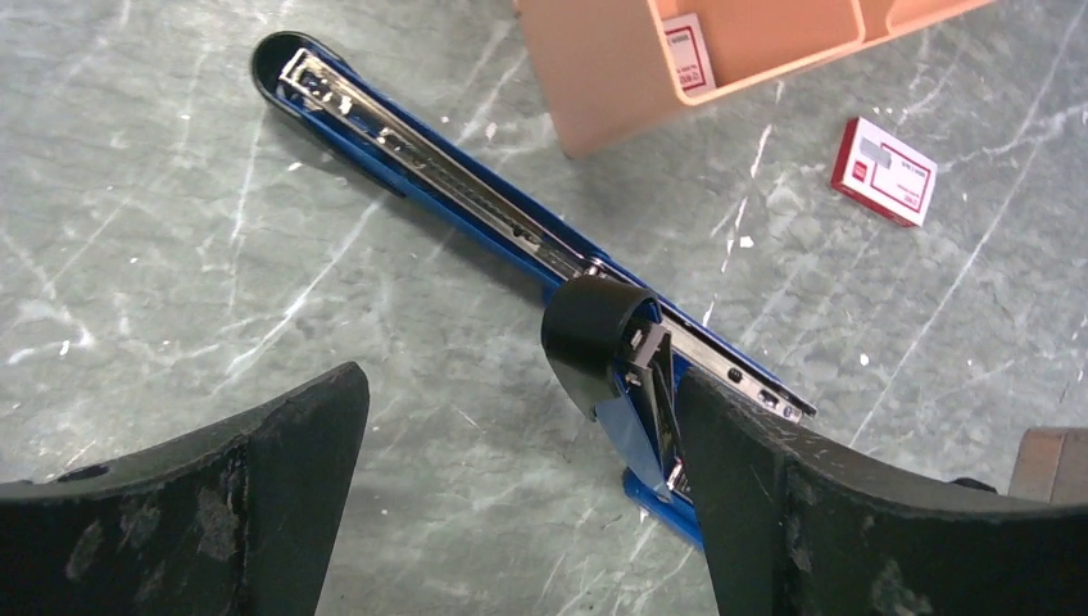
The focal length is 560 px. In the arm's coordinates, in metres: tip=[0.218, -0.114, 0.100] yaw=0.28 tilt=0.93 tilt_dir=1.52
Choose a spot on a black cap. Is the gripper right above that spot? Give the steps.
Black cap: at (597, 339)
Going straight down, the gripper lands at: (441, 346)
Gap right in the picture: about 0.025 m
Gap up in the picture: about 0.008 m
Picture right, in the arm's axes = (cos(yaw), sin(yaw)) = (cos(0.28), sin(0.28)) = (0.961, 0.276)
Picture up, in the arm's axes = (-sin(yaw), cos(yaw)) = (-0.276, 0.961)
Move = gap right * picture right + gap up * picture up = 0.025 * (0.961, 0.276) + 0.008 * (-0.276, 0.961) = (0.022, 0.015) m
New position = tip + move = (0.218, -0.114) + (0.022, 0.015) = (0.240, -0.099) m
Distance to move = sqrt(0.022^2 + 0.015^2) = 0.027 m
Lined up (within 0.02 m)? 0.027 >= 0.02, so no
